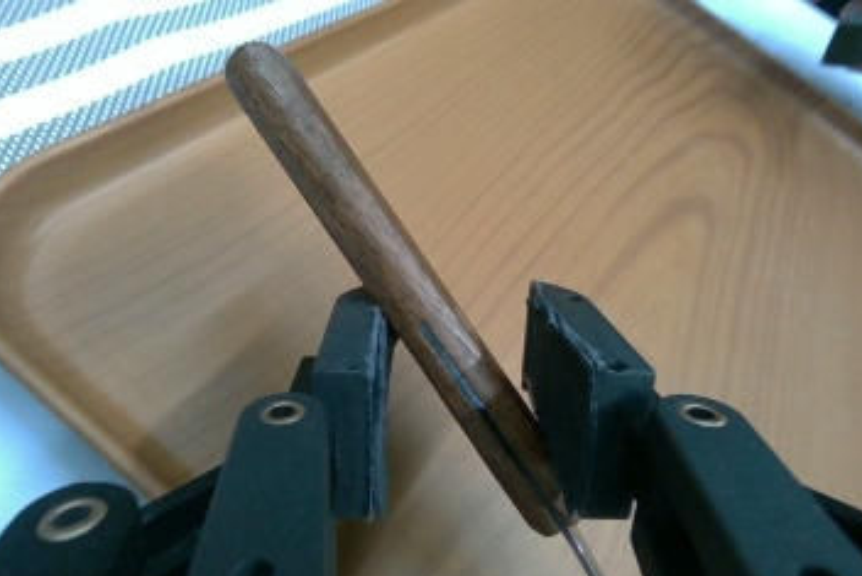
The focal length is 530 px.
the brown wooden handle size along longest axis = 90 millimeters.
